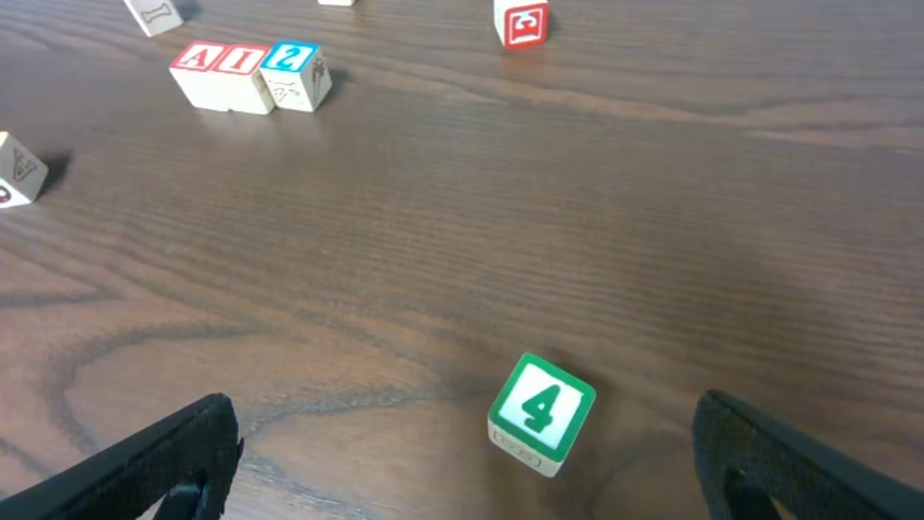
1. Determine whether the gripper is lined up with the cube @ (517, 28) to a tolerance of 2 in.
No.
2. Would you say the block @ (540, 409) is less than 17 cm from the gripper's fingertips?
Yes.
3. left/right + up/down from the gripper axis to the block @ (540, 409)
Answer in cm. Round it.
3 to the right, 4 down
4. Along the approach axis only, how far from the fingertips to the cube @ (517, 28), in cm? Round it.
28
